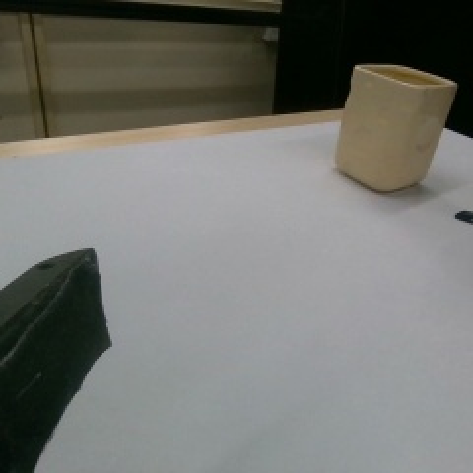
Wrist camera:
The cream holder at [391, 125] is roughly 10 cm across.
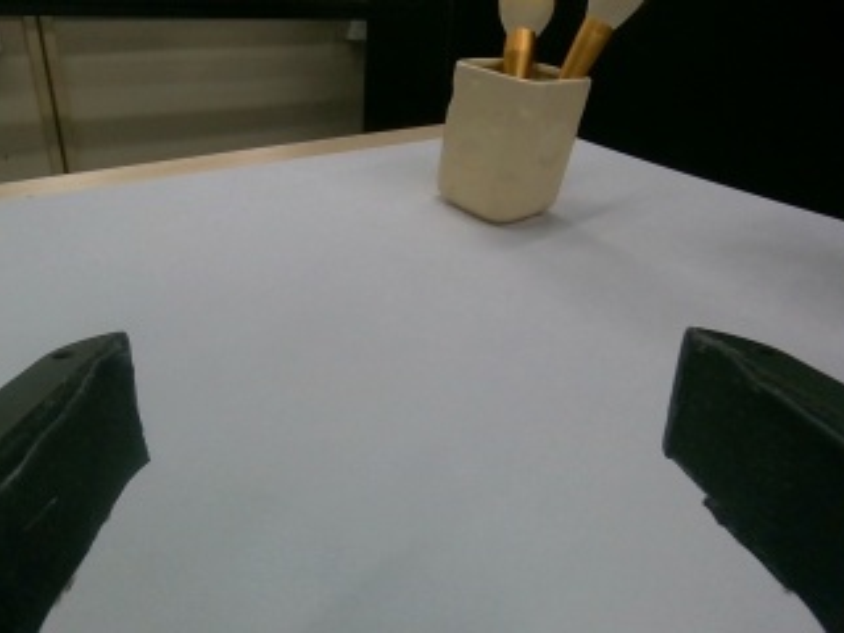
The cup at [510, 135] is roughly 10 cm across.
